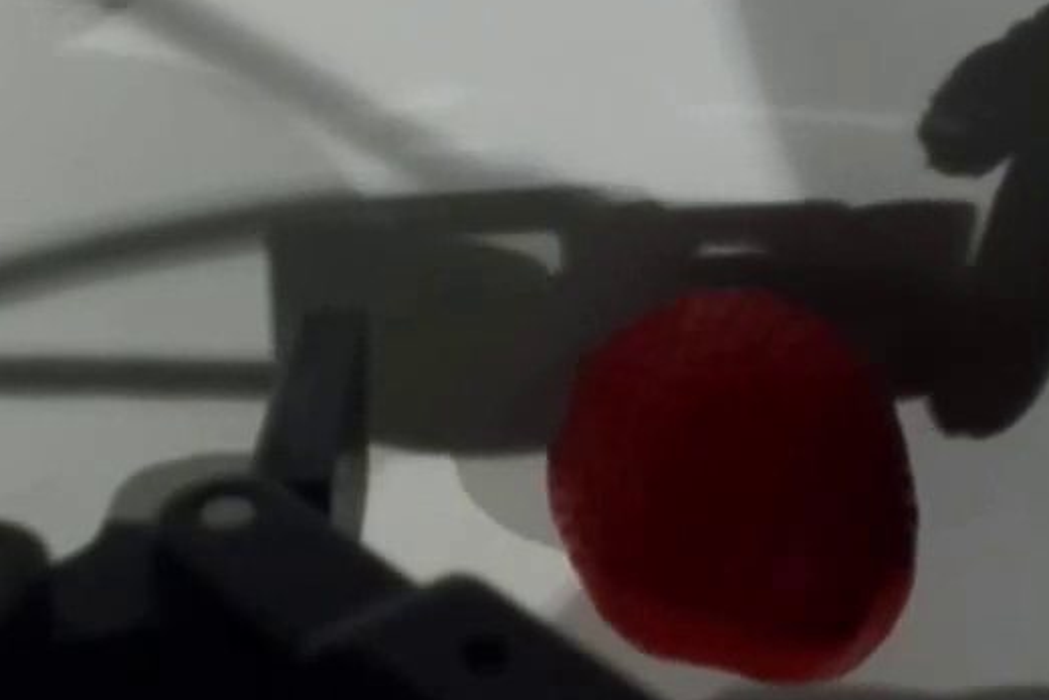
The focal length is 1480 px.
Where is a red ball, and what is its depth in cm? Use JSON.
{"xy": [729, 473], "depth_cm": 16.3}
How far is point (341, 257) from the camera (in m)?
0.189
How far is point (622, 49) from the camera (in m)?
0.181
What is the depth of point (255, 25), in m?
0.176
